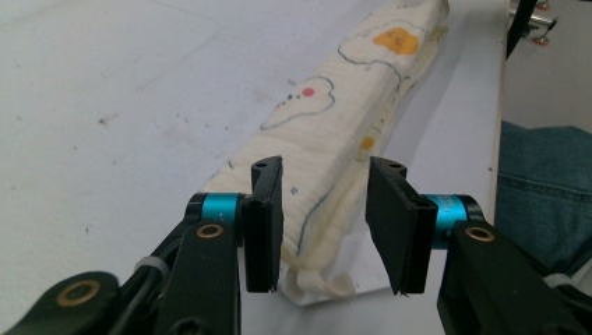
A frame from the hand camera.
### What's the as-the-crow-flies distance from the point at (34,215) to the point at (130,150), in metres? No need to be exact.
0.06

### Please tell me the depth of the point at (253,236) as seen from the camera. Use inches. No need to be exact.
3

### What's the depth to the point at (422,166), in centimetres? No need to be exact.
21

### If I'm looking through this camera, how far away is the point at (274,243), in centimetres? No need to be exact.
8

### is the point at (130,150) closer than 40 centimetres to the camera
Yes.

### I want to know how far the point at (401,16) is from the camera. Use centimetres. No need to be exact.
27

